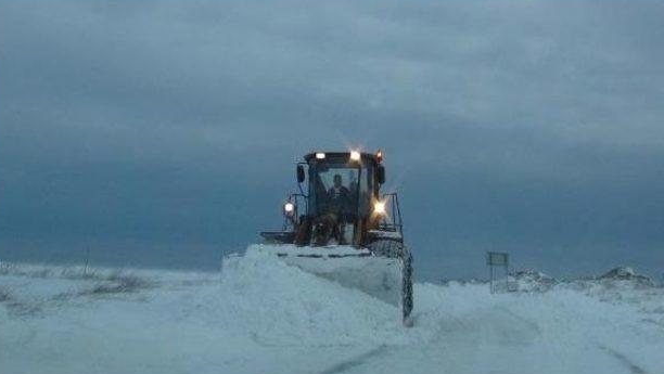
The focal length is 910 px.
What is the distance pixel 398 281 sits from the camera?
18999 millimetres

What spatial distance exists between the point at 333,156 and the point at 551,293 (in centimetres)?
2683

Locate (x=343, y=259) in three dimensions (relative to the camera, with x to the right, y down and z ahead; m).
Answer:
(0.24, 1.54, 19.20)

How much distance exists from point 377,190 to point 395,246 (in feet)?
10.3

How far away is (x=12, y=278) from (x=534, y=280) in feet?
160

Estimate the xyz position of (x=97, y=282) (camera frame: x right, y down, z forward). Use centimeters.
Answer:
(-879, 357, 3393)

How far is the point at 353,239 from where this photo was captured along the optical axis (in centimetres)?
2211

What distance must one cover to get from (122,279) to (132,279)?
0.65m

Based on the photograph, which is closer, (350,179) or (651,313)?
(350,179)

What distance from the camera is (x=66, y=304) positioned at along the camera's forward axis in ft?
64.0

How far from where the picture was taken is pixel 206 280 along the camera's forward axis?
4561 cm

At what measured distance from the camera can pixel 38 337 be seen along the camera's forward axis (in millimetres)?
12817

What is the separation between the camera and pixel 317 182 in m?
23.8

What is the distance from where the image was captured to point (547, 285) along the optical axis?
6435 cm

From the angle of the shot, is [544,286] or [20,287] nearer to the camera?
[20,287]

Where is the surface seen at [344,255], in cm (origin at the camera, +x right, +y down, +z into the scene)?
(27, 146, 1931)

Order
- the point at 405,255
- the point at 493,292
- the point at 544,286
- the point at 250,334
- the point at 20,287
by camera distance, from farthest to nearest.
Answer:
the point at 544,286 > the point at 493,292 > the point at 20,287 > the point at 405,255 > the point at 250,334

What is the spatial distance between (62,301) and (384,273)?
23.9ft

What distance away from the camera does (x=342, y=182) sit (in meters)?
23.7

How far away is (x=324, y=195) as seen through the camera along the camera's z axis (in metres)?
23.7

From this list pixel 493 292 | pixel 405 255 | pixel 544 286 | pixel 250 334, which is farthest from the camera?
pixel 544 286

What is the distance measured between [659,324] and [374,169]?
27.4 ft
